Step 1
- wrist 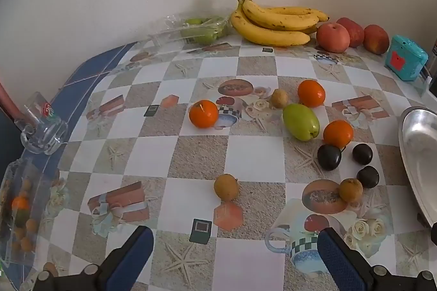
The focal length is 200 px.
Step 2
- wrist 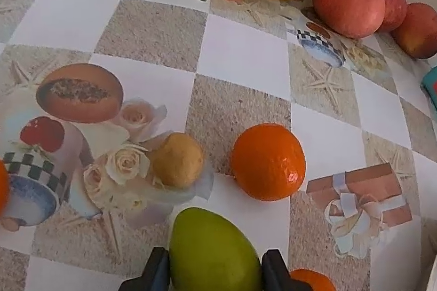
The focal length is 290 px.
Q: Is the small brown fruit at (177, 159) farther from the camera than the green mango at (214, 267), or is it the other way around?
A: the small brown fruit
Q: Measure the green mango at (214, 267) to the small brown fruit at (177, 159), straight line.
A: ~52 mm
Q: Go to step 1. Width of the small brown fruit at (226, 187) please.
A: ~25 mm
